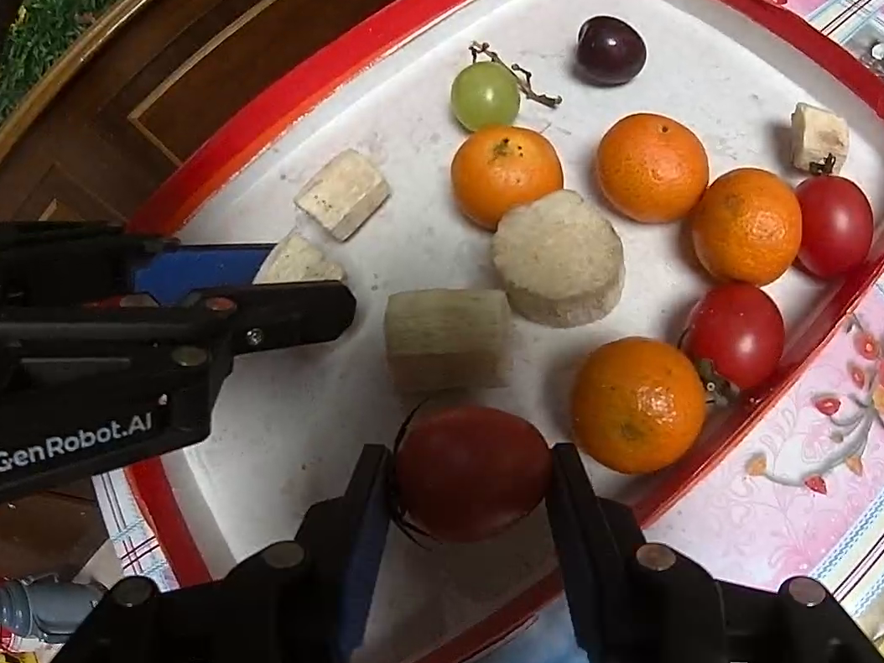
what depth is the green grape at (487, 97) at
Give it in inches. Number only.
6.5
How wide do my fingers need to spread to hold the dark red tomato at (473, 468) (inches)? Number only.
1.3
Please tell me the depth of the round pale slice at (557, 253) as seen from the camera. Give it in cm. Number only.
13.3
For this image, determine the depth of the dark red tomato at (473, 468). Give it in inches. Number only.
4.0
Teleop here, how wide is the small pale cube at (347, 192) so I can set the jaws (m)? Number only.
0.026
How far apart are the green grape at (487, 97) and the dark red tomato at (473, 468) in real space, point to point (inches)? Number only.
4.9
